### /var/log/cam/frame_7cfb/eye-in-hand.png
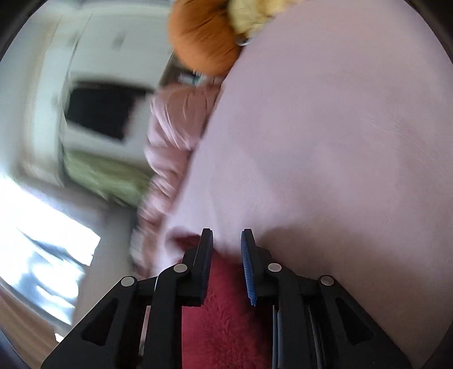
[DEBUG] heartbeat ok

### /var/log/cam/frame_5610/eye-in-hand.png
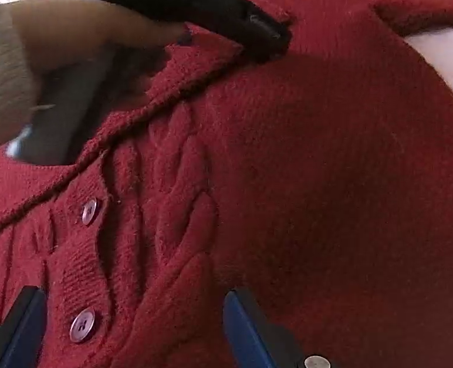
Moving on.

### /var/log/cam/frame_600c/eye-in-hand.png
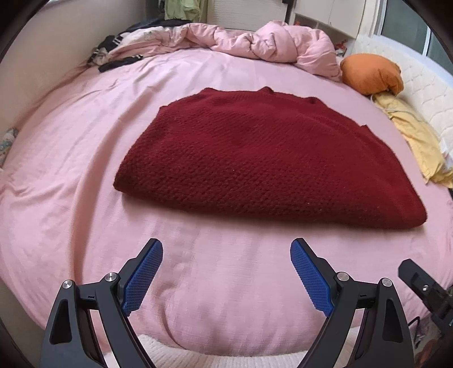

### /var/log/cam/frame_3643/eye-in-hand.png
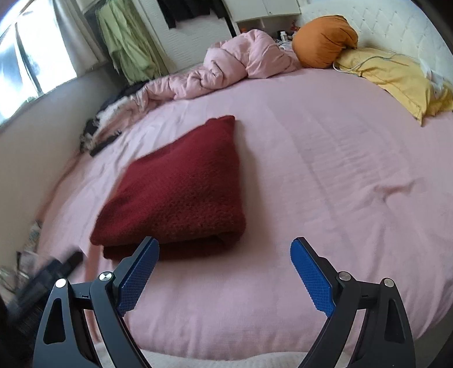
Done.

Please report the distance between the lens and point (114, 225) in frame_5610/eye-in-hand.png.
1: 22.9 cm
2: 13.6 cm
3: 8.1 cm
1
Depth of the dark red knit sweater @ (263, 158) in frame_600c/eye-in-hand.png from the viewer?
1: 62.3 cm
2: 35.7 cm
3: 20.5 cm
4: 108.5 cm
3
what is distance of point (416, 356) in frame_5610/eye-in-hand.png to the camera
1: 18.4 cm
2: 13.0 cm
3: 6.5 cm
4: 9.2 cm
2
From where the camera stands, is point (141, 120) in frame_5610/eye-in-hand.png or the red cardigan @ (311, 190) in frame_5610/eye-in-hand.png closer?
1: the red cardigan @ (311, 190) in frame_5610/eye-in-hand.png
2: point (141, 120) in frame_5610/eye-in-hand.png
1
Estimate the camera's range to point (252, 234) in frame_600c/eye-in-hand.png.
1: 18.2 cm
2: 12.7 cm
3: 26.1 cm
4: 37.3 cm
1
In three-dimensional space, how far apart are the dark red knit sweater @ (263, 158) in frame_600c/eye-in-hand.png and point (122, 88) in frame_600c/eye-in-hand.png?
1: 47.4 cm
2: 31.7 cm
1
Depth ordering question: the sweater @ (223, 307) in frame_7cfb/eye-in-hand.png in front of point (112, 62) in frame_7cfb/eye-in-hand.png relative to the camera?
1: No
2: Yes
2
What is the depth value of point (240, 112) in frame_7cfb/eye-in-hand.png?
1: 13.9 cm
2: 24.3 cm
2
